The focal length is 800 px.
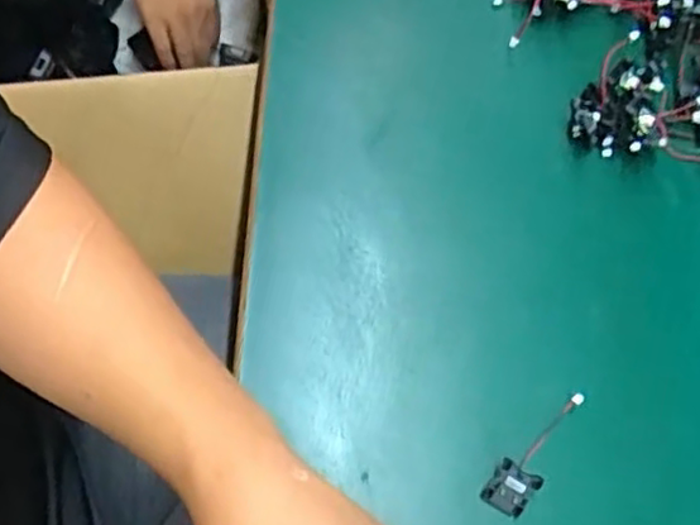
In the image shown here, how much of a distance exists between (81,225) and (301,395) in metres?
0.13

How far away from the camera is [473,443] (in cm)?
39.3

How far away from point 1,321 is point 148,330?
0.209ft

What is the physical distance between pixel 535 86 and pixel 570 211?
7.8 cm

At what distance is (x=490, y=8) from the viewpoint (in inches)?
19.33

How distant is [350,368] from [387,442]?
41 millimetres

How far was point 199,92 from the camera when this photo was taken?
1.968 ft

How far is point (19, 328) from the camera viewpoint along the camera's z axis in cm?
34.1

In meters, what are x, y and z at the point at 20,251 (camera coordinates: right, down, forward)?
(-0.144, -0.004, 0.343)

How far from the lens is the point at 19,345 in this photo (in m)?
0.34

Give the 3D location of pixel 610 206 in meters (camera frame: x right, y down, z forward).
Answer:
(0.142, -0.029, 0.453)

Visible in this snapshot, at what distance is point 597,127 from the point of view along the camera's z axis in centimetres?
45.0

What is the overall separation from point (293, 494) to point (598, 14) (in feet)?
1.06

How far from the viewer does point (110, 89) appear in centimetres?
60.0

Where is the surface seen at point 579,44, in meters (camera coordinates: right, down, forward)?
(0.128, -0.121, 0.474)

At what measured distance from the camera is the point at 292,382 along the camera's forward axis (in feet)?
1.32

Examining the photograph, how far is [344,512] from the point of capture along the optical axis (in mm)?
335

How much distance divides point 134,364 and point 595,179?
272mm
